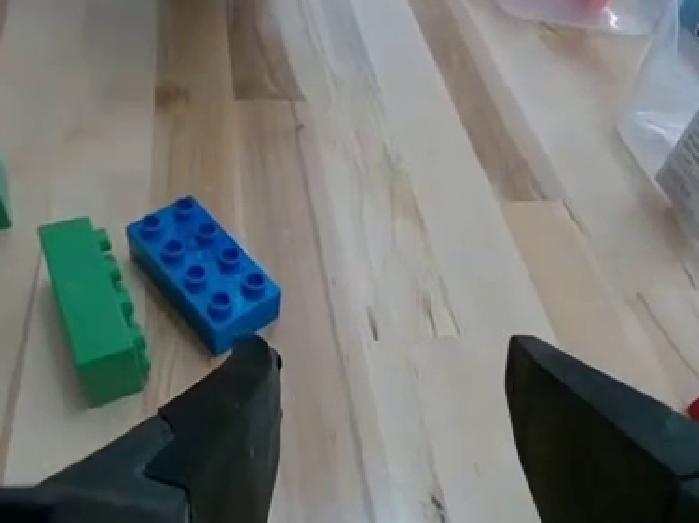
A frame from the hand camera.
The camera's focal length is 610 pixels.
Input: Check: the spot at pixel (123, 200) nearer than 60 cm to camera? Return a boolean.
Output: true
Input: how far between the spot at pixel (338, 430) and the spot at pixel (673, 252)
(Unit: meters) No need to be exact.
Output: roughly 0.21 m
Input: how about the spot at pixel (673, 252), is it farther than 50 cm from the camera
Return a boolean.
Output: false
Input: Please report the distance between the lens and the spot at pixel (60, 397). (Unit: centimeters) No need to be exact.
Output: roughly 22 cm
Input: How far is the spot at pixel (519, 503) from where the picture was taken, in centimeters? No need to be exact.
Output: roughly 22 cm
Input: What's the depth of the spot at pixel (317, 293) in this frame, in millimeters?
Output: roughly 264 mm
